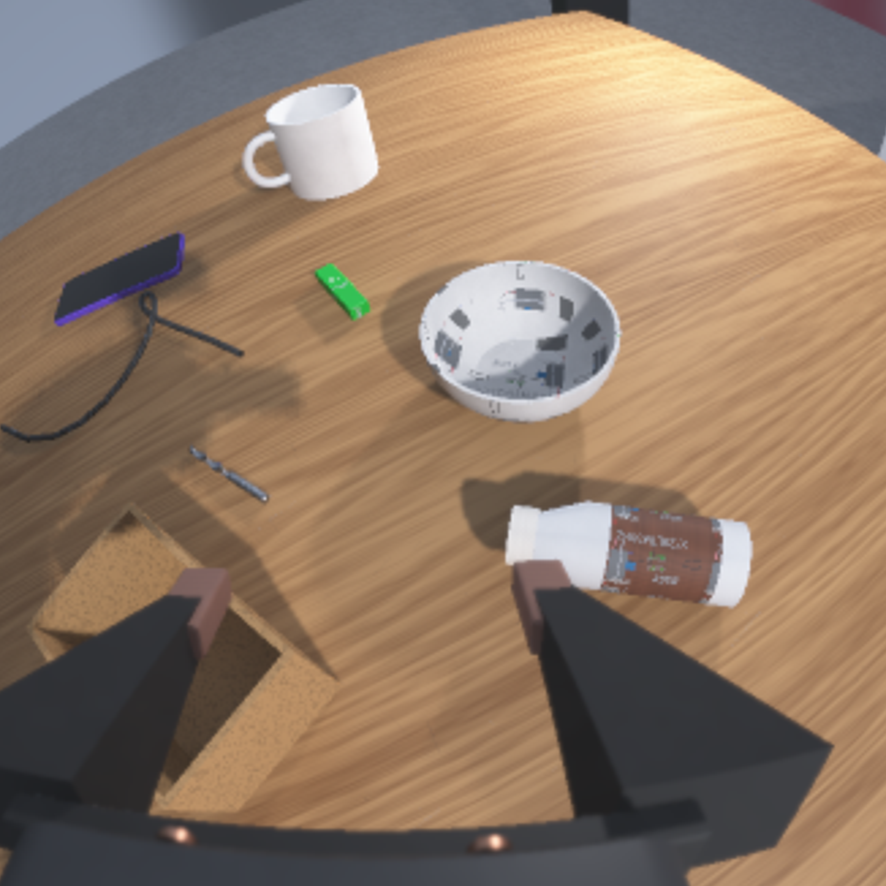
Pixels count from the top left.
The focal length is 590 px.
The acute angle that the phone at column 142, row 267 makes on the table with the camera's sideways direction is 14 deg.
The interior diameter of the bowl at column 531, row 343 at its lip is 11.2 cm.
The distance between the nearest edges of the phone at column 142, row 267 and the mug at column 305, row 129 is 8.8 cm.
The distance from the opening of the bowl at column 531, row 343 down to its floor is 4.4 cm.
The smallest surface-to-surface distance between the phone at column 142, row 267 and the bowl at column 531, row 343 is 27.8 cm.
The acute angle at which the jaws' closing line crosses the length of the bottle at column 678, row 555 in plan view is 14 deg.
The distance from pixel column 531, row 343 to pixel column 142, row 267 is 37.7 cm.
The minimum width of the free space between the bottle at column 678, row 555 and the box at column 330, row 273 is 20.0 cm.
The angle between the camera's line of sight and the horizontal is 56 deg.
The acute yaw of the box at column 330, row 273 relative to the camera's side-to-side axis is 57 deg.
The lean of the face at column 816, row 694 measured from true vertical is 90 deg.
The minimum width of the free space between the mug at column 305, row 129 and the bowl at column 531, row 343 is 22.4 cm.
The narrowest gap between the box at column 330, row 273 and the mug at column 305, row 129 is 12.0 cm.
